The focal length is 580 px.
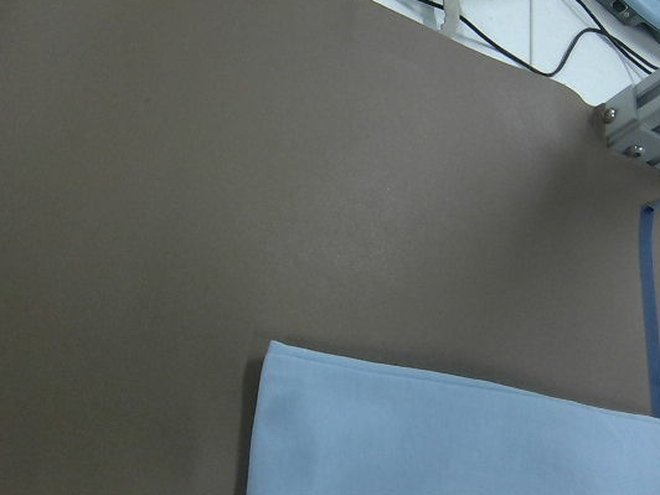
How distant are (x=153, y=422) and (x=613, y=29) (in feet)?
2.056

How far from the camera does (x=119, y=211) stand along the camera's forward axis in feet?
0.707

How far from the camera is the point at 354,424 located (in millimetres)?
221

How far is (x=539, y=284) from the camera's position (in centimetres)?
28.9

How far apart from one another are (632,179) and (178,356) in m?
0.287

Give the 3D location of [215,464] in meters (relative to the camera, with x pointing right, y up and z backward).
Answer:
(-0.039, -0.074, -0.196)

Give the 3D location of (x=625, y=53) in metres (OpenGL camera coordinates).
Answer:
(0.308, 0.202, -0.608)

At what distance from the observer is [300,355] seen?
21.9 centimetres

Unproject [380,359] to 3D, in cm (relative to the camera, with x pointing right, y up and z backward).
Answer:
(2.1, -4.6, -23.8)

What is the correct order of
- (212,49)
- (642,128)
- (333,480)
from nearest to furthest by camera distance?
(333,480)
(212,49)
(642,128)

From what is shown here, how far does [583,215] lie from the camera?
0.321m

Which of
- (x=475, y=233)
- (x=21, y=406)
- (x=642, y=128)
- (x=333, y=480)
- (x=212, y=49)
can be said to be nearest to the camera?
(x=21, y=406)

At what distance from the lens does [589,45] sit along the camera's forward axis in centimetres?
58.8

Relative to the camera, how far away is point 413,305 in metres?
0.254

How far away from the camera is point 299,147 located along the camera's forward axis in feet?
0.854

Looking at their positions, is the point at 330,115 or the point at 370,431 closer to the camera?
the point at 370,431

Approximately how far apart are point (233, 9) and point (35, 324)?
0.170 metres

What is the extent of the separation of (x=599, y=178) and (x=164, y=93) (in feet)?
0.809

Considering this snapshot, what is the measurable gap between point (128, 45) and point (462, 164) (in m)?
0.168

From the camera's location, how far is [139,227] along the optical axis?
21.6cm

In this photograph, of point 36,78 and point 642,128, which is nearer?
point 36,78

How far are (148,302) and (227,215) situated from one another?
48 mm
